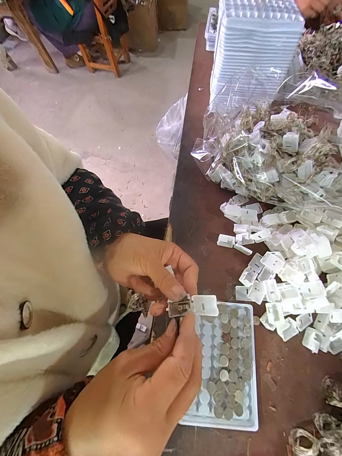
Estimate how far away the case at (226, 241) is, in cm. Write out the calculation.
Endpoints: (217, 239), (235, 242)
Actual size ≈ 2.9 cm
Size in pixels = √((235 - 217)² + (242 - 239)²) = 18 px
Focal length ≈ 190 px
Depth = focal length · actual size / size in pixels = 190 · 2.9 / 18 = 30.6 cm
